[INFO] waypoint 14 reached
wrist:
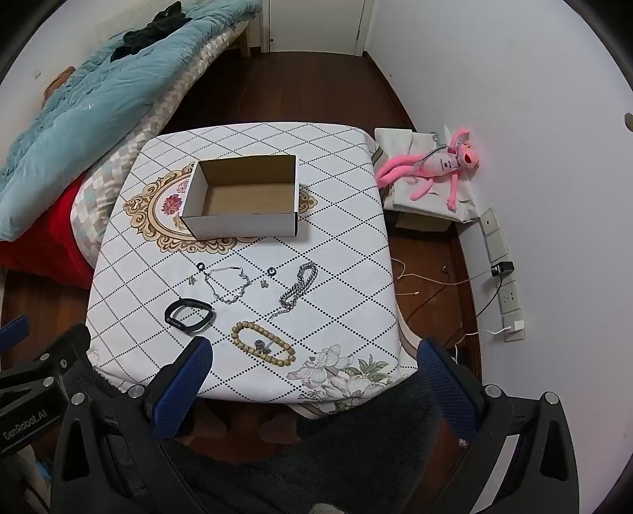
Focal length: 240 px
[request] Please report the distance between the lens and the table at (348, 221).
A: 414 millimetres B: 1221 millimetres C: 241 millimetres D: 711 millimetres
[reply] A: 414 millimetres
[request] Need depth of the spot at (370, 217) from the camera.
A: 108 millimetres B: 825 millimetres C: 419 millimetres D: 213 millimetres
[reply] C: 419 millimetres
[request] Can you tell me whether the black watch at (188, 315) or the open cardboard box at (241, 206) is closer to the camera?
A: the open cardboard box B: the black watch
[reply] B: the black watch
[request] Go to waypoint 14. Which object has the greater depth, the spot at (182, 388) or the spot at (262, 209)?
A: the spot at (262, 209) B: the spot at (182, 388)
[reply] A: the spot at (262, 209)
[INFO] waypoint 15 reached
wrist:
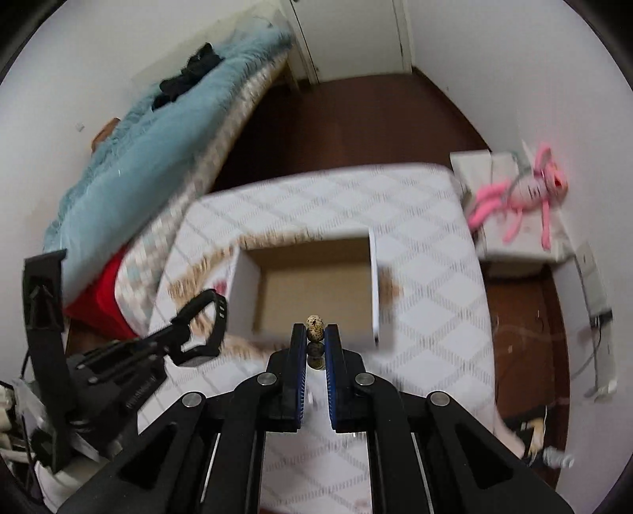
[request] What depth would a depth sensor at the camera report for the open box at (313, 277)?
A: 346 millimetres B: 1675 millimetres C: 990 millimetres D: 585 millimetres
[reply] A: 346 millimetres
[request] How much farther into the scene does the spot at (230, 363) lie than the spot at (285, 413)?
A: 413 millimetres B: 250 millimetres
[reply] B: 250 millimetres
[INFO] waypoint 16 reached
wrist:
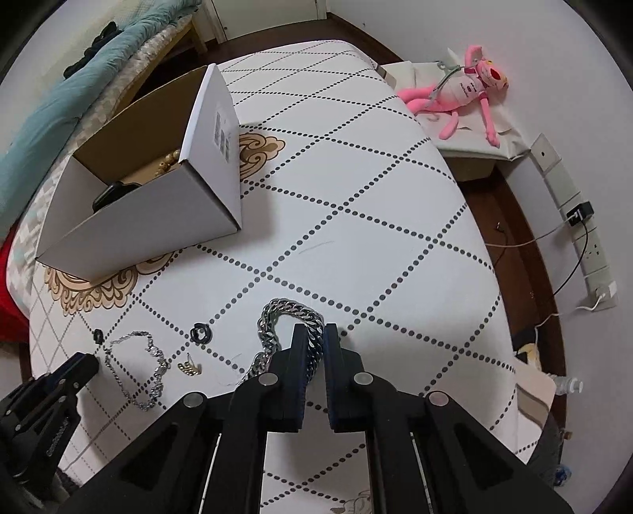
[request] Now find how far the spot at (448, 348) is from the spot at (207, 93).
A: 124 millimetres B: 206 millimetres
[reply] B: 206 millimetres
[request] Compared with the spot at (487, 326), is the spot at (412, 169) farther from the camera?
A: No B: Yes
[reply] B: Yes
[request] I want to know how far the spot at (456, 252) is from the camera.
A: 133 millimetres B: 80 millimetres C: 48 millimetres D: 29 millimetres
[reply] A: 133 millimetres
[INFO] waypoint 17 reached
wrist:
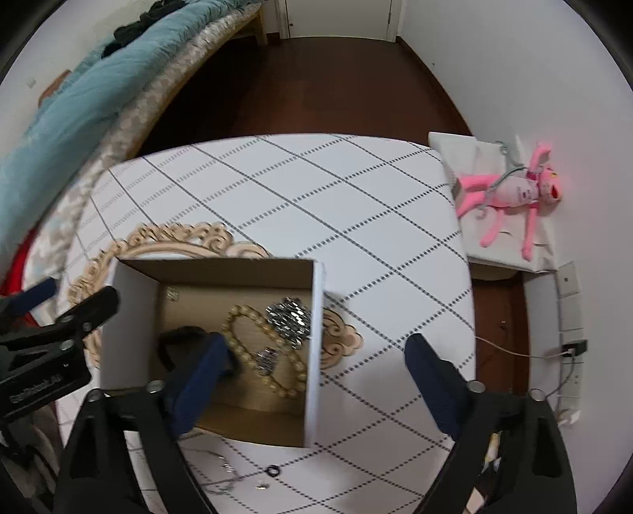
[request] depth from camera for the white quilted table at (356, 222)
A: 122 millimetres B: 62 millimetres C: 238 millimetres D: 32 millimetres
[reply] C: 238 millimetres
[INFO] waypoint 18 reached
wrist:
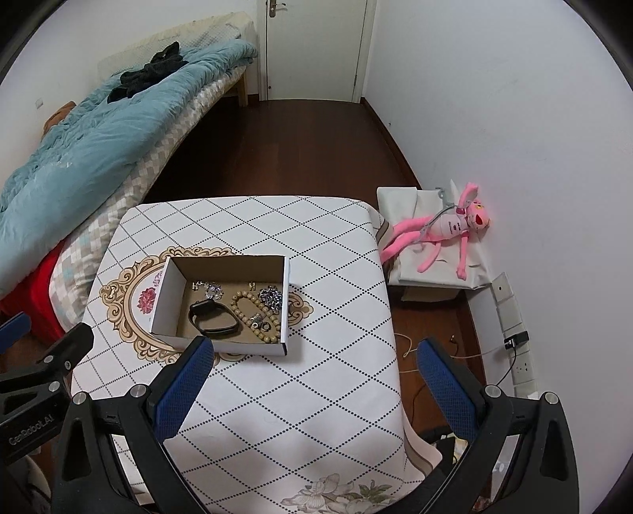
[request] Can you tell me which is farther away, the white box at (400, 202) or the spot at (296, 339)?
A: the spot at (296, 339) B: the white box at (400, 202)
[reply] B: the white box at (400, 202)
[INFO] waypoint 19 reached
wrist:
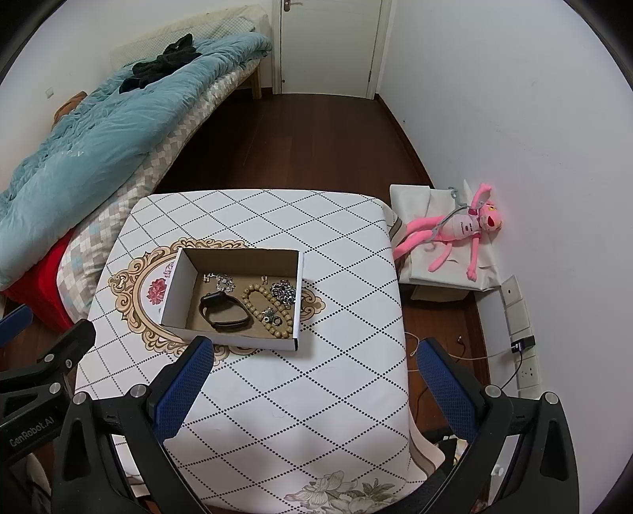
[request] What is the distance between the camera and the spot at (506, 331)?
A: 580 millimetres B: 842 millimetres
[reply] A: 580 millimetres
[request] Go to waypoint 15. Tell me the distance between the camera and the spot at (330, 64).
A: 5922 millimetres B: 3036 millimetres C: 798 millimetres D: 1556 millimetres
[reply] D: 1556 millimetres
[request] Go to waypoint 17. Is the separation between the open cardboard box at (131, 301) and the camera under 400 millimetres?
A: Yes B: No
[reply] A: Yes
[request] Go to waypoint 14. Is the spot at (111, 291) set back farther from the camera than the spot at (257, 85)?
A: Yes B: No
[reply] B: No
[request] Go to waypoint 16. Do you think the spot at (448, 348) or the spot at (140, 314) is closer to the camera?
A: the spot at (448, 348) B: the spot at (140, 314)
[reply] A: the spot at (448, 348)
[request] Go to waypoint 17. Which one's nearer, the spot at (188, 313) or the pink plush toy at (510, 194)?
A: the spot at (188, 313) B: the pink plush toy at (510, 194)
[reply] A: the spot at (188, 313)
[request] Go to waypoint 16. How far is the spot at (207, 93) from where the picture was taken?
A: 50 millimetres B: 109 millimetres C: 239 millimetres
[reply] B: 109 millimetres
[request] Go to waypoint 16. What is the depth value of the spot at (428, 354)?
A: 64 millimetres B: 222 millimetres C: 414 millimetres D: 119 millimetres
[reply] D: 119 millimetres
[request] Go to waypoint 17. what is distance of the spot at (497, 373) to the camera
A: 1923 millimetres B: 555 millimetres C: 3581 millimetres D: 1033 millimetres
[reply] B: 555 millimetres
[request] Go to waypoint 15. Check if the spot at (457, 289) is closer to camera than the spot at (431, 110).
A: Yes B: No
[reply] A: Yes
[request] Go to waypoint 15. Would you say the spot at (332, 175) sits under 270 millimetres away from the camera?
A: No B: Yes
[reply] A: No
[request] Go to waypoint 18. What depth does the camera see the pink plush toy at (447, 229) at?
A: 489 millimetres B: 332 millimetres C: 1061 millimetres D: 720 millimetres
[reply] D: 720 millimetres
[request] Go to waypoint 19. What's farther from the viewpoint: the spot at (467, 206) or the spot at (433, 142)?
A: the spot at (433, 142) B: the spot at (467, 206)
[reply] A: the spot at (433, 142)
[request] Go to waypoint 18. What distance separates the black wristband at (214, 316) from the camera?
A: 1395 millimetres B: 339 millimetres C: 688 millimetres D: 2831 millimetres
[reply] B: 339 millimetres
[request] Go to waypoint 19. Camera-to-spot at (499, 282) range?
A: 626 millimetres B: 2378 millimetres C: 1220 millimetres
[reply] A: 626 millimetres
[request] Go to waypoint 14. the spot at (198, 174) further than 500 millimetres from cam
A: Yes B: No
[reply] B: No
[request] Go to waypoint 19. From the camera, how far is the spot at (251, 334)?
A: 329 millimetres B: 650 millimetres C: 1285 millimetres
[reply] A: 329 millimetres
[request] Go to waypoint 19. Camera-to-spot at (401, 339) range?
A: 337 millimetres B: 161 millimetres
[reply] A: 337 millimetres
